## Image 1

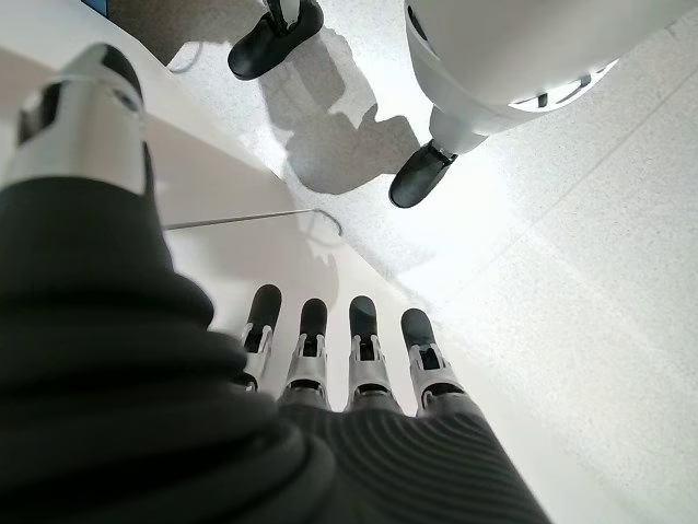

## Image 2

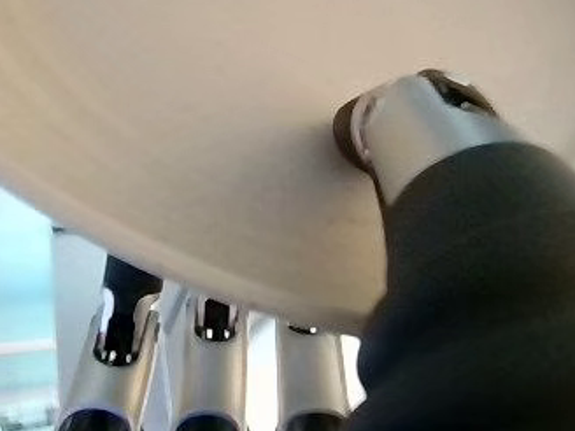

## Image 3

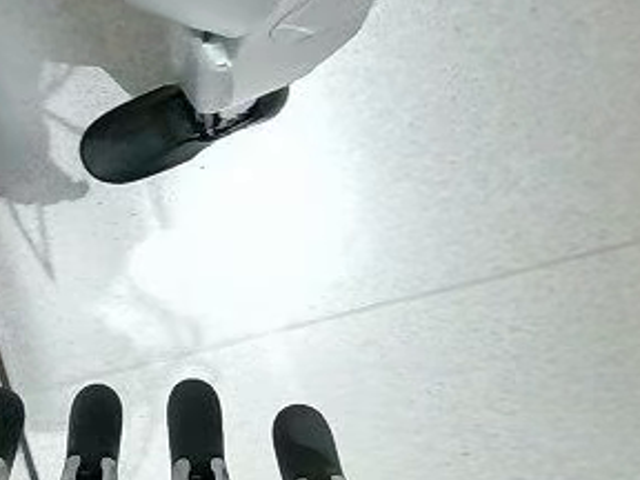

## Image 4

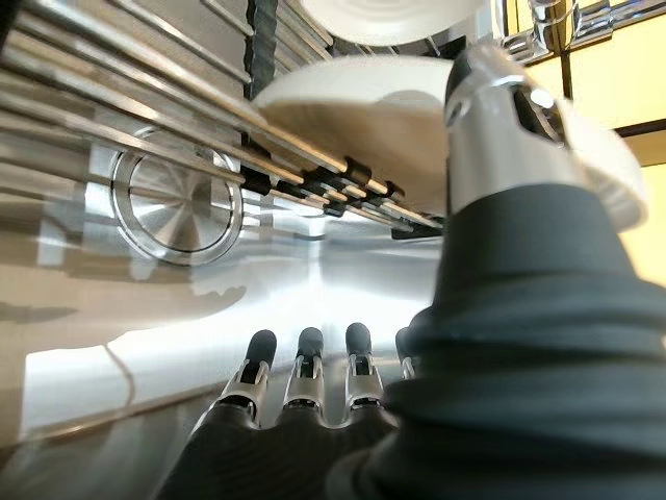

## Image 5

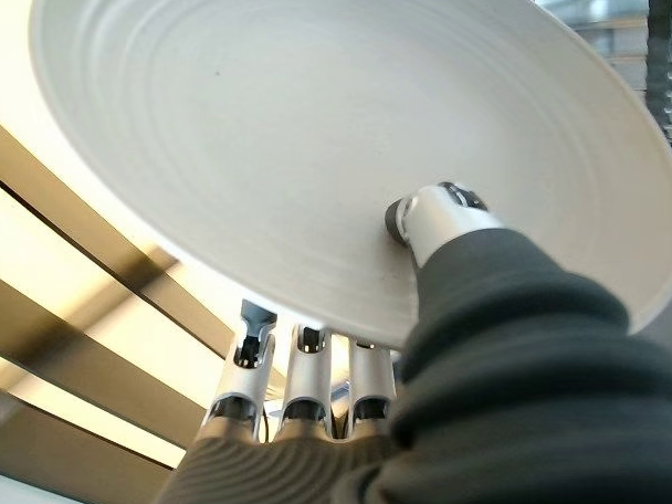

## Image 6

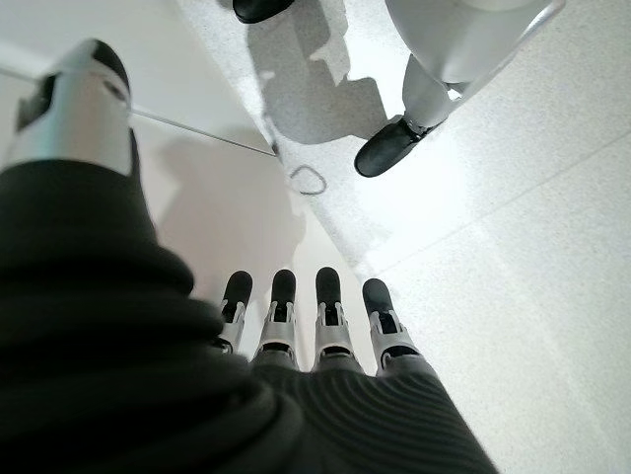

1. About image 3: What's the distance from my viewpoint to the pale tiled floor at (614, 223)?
Approximately 70 cm
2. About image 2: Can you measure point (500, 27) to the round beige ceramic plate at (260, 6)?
Approximately 7 cm
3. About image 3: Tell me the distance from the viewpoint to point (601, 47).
Approximately 67 cm
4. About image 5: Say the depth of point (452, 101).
Approximately 17 cm
